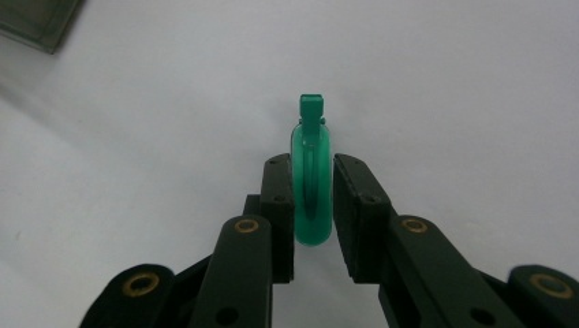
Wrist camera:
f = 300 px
For my lab report, what is the width of the small translucent green plastic clip in inches? Number only.
0.5
Tell me the distance from the camera to the small translucent green plastic clip. Measure in inches. Number only.
3.7
What is the real-world size of the small translucent green plastic clip at its longest in inches? Number only.
1.9
